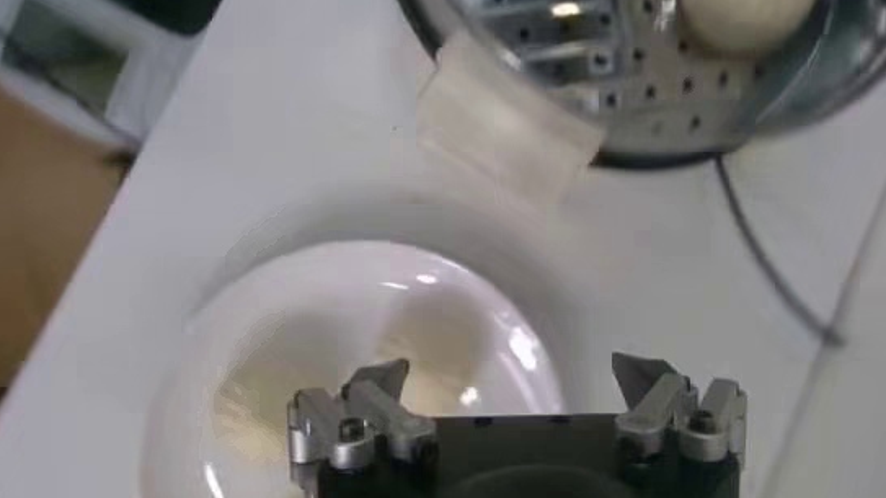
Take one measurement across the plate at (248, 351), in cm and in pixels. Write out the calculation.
Physical size ≈ 29.3 cm
Edges: (143, 480), (500, 290)
Apparent size = √((500 - 143)² + (480 - 290)²) = 404 px
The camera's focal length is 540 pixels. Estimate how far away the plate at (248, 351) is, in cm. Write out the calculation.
Distance = focal length × physical size / apparent size = 540 × 29.3 / 404 = 39.2 cm
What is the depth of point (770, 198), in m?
0.50
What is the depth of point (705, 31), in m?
0.31
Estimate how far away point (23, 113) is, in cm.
104.9
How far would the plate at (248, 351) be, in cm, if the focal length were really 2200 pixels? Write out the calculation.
Distance = focal length × physical size / apparent size = 2200 × 29.3 / 404 = 159.6 cm
